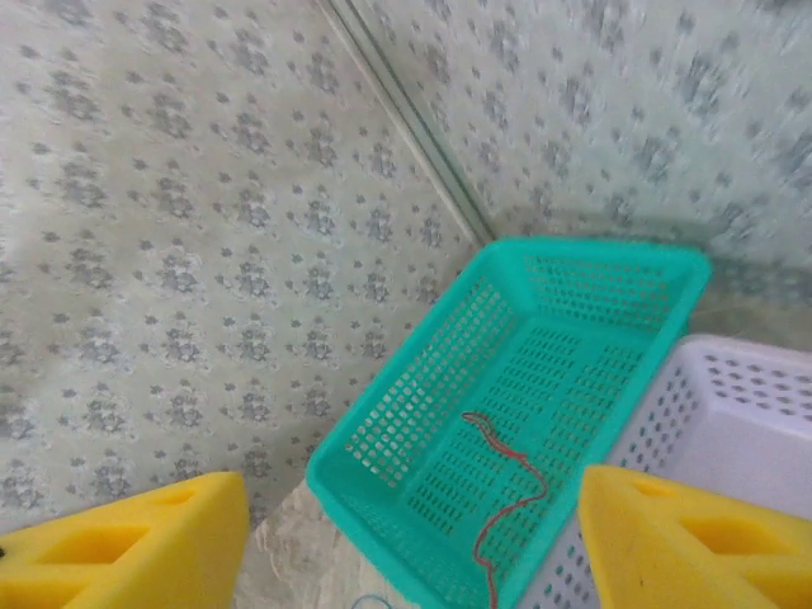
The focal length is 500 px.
Query: Robot self-check: advance 10 cm in gripper direction; still short of the white basket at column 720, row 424?
Result: yes
Query: Should you shift left or right to be lined up with the white basket?
Result: right
